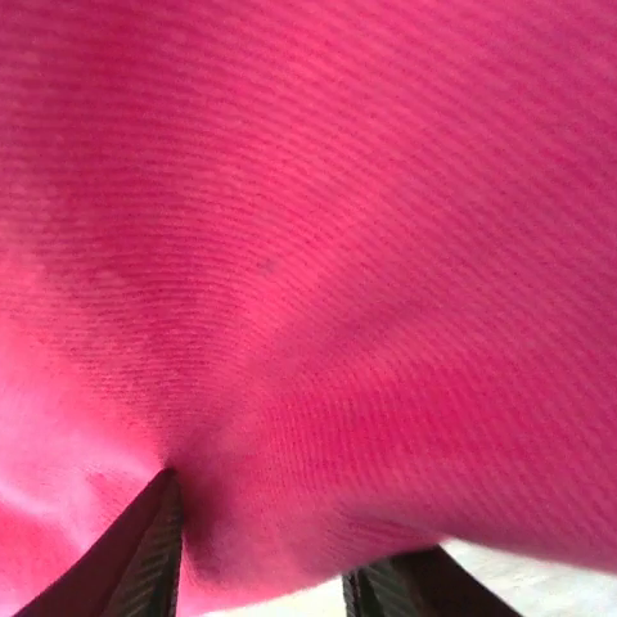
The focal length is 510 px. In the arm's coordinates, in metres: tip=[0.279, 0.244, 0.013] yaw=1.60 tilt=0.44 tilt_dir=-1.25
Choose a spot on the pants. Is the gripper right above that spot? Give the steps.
Pants: at (259, 257)
Spot straight below the gripper: (260, 495)
Offset right in the picture ~ -0.003 m
Offset up in the picture ~ 0.047 m
Picture right, in the arm's axes = (cos(yaw), sin(yaw)) = (cos(1.60), sin(1.60)) = (-0.029, 1.000)
Picture up, in the arm's axes = (-sin(yaw), cos(yaw)) = (-1.000, -0.029)
Move = offset right * picture right + offset up * picture up = -0.003 * (-0.029, 1.000) + 0.047 * (-1.000, -0.029) = (-0.047, -0.004) m
New position = tip + move = (0.279, 0.244) + (-0.047, -0.004) = (0.232, 0.240) m
Length of the move = sqrt((-0.047)**2 + (-0.004)**2) = 0.047 m
Lined up (within 0.02 m)? 0.047 >= 0.02, so no
